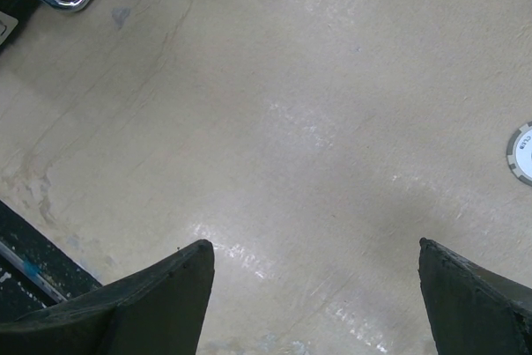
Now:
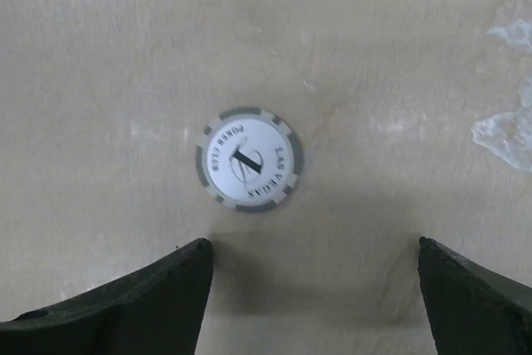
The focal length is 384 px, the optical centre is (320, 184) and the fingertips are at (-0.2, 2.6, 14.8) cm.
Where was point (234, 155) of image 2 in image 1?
out of view
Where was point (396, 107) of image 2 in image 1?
out of view
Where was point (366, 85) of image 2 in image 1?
out of view
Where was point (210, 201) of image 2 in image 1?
[504, 164]
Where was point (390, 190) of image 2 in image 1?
out of view
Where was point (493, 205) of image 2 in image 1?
out of view
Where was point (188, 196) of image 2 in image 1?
[491, 155]
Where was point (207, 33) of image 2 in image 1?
out of view
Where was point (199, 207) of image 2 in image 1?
[494, 165]
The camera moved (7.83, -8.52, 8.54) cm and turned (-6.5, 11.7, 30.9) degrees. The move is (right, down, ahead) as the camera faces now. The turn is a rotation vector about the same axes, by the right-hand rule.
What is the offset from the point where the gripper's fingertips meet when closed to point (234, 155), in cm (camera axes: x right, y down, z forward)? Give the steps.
In image 1: out of view, so can't triangulate
Depth by eye ≈ 14.6 cm
Right of the camera = (x - centre x) × depth / focal length = (234 - 320) × 14.6 / 384 = -3.3 cm
Down from the camera = (y - centre y) × depth / focal length = (155 - 184) × 14.6 / 384 = -1.1 cm
From the fingertips = (right, down, depth) - fingertips = (-3.3, -1.1, 14.6) - (-0.2, 2.6, 14.8) = (-3.1, -3.7, -0.2) cm
Would closing now pinch that exact spot? no
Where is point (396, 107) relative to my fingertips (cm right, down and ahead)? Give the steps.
In image 1: out of view, so can't triangulate
Depth by eye ≈ 14.6 cm
Right of the camera = (x - centre x) × depth / focal length = (396 - 320) × 14.6 / 384 = 2.9 cm
Down from the camera = (y - centre y) × depth / focal length = (107 - 184) × 14.6 / 384 = -2.9 cm
From the fingertips = (right, down, depth) - fingertips = (2.9, -2.9, 14.6) - (-0.2, 2.6, 14.8) = (3.1, -5.5, -0.2) cm
Would closing now pinch that exact spot? no
